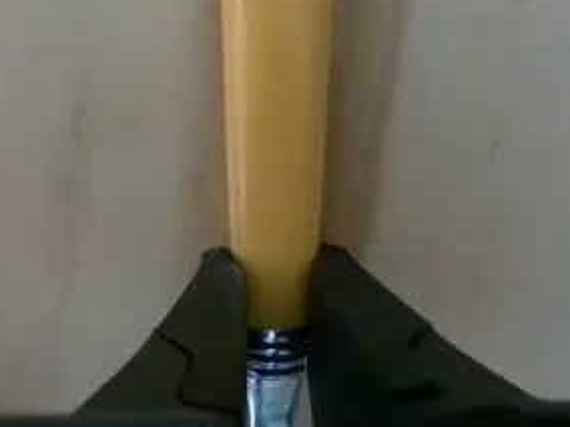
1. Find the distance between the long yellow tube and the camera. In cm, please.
Around 9.3cm
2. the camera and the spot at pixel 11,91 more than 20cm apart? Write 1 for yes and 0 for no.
0
